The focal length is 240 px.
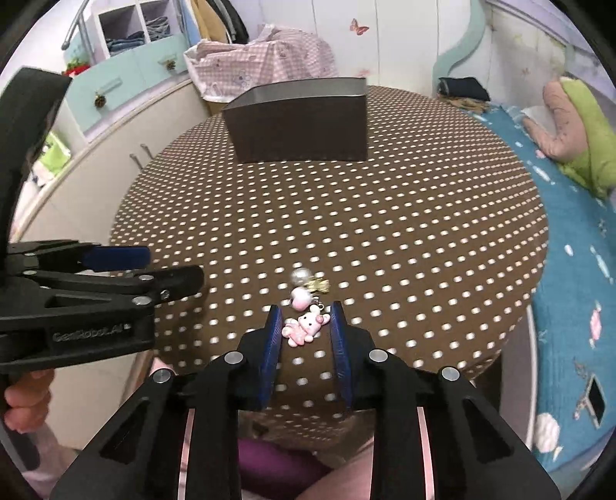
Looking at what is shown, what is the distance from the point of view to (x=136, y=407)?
47mm

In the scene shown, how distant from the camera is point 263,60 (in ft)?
2.318

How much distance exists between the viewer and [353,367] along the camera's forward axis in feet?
0.245

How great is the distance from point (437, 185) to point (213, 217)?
0.199m

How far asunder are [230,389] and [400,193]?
0.180m

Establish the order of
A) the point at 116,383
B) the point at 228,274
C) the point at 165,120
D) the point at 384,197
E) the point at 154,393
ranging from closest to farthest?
1. the point at 154,393
2. the point at 228,274
3. the point at 384,197
4. the point at 116,383
5. the point at 165,120

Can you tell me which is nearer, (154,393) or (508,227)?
(154,393)

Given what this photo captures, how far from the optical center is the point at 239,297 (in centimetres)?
14.4

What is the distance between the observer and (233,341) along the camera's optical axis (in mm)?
127

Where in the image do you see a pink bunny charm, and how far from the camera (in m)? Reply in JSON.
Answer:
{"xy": [303, 327], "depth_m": 0.121}

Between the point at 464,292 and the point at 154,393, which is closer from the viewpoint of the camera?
the point at 154,393

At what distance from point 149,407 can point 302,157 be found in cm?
23.3

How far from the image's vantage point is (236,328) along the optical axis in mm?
132

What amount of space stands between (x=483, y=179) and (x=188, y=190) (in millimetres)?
310

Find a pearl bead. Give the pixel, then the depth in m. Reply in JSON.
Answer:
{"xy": [301, 275], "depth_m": 0.140}

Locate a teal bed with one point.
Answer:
(569,292)

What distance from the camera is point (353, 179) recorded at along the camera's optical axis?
0.649 feet

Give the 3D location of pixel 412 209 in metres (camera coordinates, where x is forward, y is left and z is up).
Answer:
(0.167, -0.083, 0.036)

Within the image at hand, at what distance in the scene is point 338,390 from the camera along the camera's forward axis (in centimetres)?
10.3

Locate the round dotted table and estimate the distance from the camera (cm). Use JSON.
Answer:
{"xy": [385, 215], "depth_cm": 16.6}

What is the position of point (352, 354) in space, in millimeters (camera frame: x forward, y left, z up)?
(81, -18, -36)
